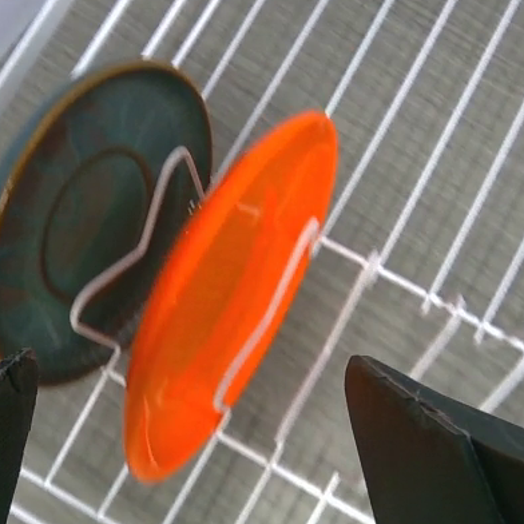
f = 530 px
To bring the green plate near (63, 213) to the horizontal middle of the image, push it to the right.
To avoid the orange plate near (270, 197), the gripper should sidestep left.
